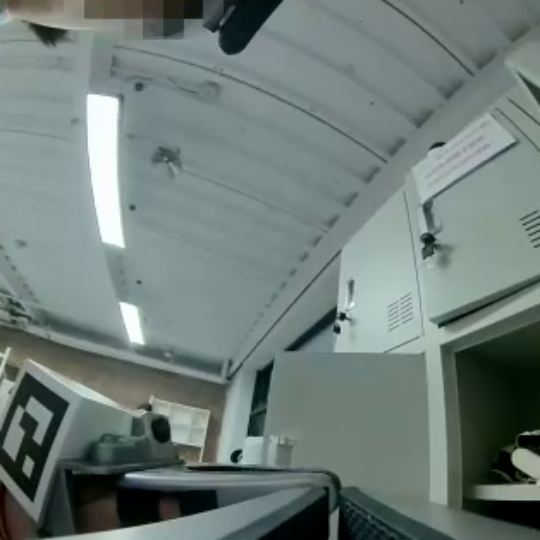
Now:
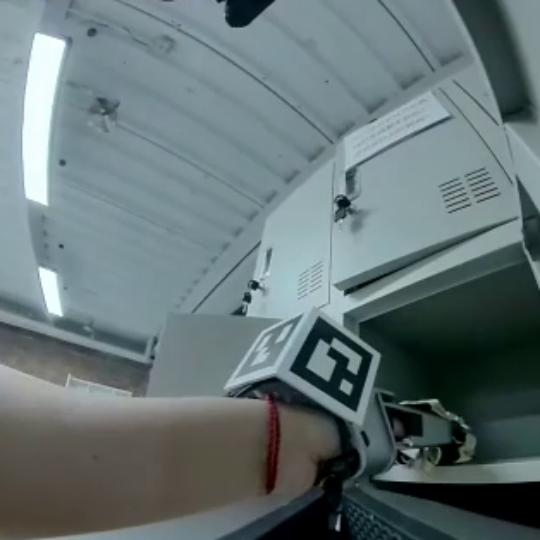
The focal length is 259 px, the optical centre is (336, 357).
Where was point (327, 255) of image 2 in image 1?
[415, 287]
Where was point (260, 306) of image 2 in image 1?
[349, 336]
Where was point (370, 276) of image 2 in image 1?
[464, 310]
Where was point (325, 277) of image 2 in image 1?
[416, 310]
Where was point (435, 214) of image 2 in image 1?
[521, 248]
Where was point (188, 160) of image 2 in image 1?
[251, 196]
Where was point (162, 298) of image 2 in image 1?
[236, 323]
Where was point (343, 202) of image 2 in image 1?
[428, 238]
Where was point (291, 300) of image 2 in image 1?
[382, 331]
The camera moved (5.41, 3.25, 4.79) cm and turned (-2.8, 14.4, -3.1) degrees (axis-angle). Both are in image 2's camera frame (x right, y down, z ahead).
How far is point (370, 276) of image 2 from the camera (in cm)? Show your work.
In image 1: (464, 310)
Lens distortion: too large to triangulate
Estimated depth ≈ 36.2 cm
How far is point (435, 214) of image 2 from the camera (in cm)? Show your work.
In image 1: (521, 248)
Lens distortion: too large to triangulate
Estimated depth ≈ 30.5 cm
